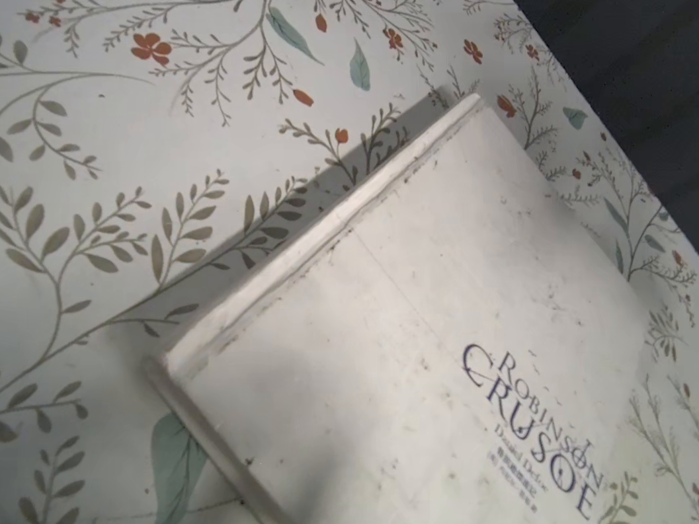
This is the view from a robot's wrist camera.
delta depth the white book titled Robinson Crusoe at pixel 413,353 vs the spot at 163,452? 44 mm
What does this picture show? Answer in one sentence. A worn white copy of Robinson Crusoe lies on a pale surface patterned with leaves, branches and small reddish flowers.
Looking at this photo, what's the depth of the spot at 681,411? 276 mm
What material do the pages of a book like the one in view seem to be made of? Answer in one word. Paper
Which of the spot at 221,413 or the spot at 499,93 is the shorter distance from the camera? The spot at 221,413
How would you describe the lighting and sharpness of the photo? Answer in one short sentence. The lighting is dim and uneven with soft shadows, and the image is slightly soft.
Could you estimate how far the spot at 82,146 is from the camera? 139 mm
